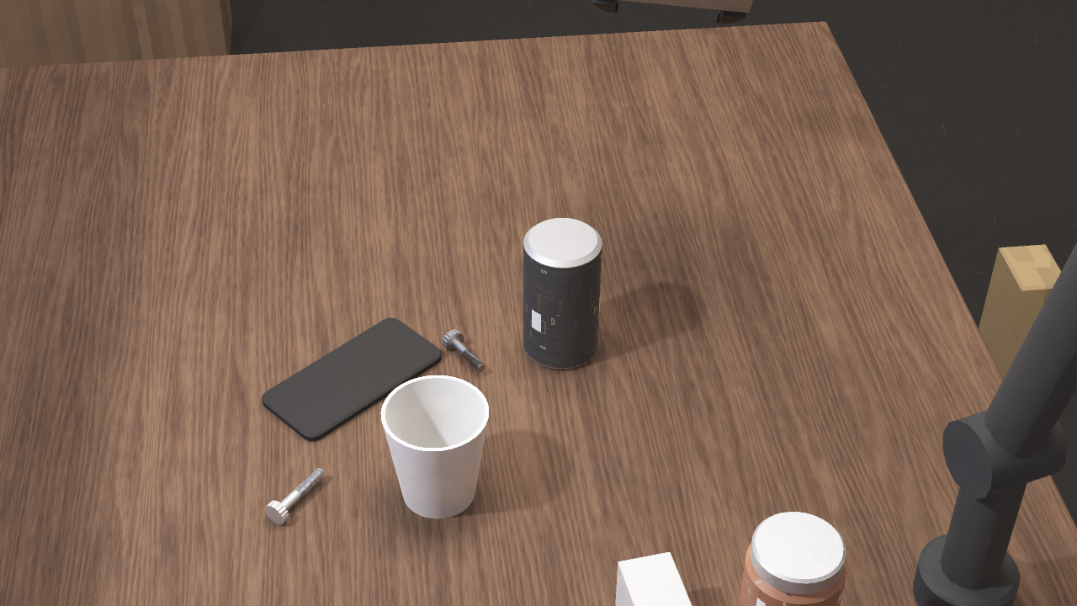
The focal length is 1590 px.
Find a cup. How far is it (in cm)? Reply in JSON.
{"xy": [433, 426], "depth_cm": 127.4}
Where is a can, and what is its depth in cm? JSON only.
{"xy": [561, 292], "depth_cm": 132.6}
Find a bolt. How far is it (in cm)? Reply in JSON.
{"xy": [281, 508], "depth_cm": 124.0}
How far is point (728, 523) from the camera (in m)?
1.254
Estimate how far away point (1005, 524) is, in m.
1.116
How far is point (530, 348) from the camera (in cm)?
138.5
